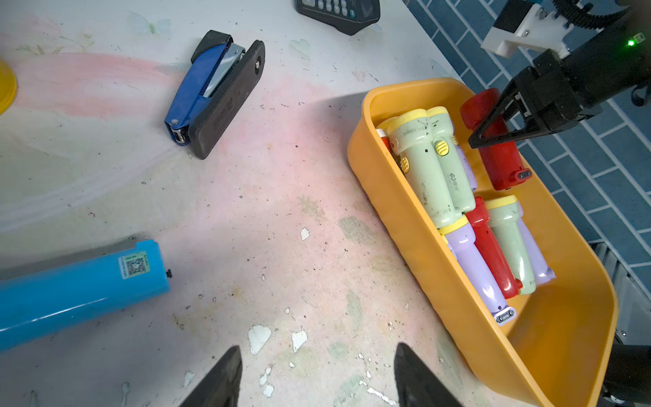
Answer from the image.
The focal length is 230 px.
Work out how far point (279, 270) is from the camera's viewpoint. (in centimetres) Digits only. 21.6
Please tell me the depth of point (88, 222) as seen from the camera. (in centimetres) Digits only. 17.5
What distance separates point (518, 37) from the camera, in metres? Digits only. 0.253
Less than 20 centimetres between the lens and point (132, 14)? No
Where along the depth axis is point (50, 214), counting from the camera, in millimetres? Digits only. 168
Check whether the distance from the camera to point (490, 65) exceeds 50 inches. No
